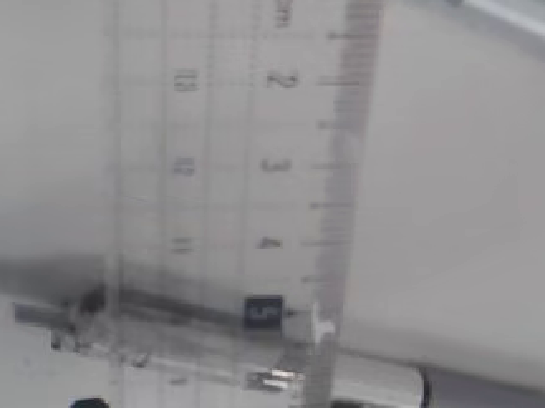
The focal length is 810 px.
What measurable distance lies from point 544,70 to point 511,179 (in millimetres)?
23

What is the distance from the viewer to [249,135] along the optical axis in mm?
102

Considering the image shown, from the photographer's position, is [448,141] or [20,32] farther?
[448,141]

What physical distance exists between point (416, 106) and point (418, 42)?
13 millimetres

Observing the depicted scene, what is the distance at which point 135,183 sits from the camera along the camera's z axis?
10.3cm

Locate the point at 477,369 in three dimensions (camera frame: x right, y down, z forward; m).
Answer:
(0.047, 0.038, 0.193)

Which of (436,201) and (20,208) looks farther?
(436,201)

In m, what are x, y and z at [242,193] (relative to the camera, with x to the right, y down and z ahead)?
(-0.004, -0.001, 0.104)

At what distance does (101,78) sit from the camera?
0.489 feet

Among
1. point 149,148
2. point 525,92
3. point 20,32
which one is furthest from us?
point 525,92

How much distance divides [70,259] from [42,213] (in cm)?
1.1

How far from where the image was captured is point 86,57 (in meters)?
0.147

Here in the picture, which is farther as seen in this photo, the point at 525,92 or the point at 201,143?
the point at 525,92

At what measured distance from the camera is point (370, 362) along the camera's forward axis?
18.2cm

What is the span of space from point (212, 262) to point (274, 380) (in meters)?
0.020

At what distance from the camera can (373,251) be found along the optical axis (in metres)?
0.175

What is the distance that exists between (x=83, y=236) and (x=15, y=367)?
33 mm

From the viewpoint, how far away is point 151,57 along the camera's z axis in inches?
3.86

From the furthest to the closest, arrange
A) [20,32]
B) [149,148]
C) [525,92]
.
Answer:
[525,92] → [20,32] → [149,148]

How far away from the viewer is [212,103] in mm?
100

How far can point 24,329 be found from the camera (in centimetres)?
16.4

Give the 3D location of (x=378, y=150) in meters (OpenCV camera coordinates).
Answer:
(0.021, -0.011, 0.167)

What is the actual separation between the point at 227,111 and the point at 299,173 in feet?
0.040
